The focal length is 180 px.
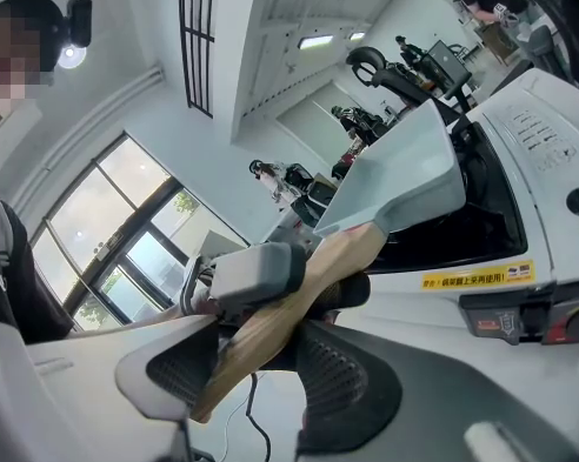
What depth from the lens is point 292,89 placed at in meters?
3.602

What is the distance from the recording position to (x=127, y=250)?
2.206m

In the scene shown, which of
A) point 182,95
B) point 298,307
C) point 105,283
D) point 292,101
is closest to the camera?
point 298,307

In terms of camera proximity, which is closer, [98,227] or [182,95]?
[98,227]

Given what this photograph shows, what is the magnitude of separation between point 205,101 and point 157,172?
5.154 ft

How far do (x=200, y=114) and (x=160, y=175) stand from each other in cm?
143.4

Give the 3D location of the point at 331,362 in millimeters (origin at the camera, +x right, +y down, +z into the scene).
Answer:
(20, 55, 66)

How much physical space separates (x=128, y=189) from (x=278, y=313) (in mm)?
3716

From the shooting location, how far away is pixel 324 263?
10.4 cm

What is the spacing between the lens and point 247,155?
3.009 metres

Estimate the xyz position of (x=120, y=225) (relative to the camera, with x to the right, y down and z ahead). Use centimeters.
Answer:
(-284.7, -10.9, 220.4)

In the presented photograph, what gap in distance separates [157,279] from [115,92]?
3.529m

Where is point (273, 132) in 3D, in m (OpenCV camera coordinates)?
(-0.267, -1.972, 3.275)

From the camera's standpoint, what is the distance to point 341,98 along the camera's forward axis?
411.3cm

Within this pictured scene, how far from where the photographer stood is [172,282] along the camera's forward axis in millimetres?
2440

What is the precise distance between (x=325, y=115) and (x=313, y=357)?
476.2 centimetres

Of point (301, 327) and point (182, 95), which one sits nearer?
point (301, 327)

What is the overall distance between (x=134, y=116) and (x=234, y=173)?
246.7cm

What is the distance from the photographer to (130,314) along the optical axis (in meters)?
2.057

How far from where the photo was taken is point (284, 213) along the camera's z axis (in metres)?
2.804

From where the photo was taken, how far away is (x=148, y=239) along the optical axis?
2.399 meters

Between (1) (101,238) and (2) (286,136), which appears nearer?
(1) (101,238)

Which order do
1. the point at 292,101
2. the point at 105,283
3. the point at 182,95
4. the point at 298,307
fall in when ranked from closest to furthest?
the point at 298,307 → the point at 105,283 → the point at 182,95 → the point at 292,101
